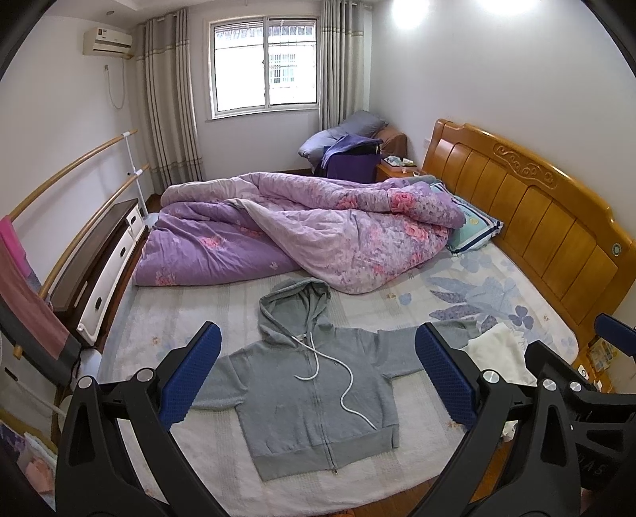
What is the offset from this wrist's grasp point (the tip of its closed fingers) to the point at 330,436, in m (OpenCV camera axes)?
(0.021, 0.342, 0.282)

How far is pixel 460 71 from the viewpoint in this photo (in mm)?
949

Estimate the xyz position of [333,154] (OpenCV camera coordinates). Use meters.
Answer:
(0.097, -0.765, 1.699)

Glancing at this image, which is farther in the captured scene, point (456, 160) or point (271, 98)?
point (271, 98)

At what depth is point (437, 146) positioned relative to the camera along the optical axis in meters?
1.296

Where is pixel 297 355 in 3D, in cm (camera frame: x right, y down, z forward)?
(-5.8, 24.4, 57.7)

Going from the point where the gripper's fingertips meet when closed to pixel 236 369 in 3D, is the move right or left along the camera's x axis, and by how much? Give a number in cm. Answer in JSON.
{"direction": "left", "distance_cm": 20.7}

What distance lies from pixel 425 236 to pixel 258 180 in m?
0.812

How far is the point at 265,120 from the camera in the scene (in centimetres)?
218.6

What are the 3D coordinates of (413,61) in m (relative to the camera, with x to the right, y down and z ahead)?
(0.715, -1.511, 1.316)

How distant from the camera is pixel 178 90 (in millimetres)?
1608

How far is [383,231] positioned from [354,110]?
6.692 ft

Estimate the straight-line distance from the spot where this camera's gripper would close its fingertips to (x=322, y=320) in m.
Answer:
0.535

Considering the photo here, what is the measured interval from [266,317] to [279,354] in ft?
0.385

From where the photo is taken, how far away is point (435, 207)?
2.632ft

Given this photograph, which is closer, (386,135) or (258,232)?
(258,232)

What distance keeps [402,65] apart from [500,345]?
82.43 inches

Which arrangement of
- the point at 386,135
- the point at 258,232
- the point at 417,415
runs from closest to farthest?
1. the point at 417,415
2. the point at 258,232
3. the point at 386,135

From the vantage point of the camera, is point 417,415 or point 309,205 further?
point 309,205

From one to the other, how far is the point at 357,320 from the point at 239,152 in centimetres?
228.4

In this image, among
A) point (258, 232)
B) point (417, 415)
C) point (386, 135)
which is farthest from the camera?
point (386, 135)

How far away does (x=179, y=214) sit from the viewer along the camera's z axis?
94.5 cm

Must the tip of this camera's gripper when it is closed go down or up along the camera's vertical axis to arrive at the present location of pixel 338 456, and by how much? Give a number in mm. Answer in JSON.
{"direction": "down", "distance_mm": 373}

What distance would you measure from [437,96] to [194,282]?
175.1cm

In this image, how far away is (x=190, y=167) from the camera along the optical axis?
2.149 meters

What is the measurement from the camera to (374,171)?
1.796 meters

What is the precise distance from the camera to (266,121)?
2.194 meters
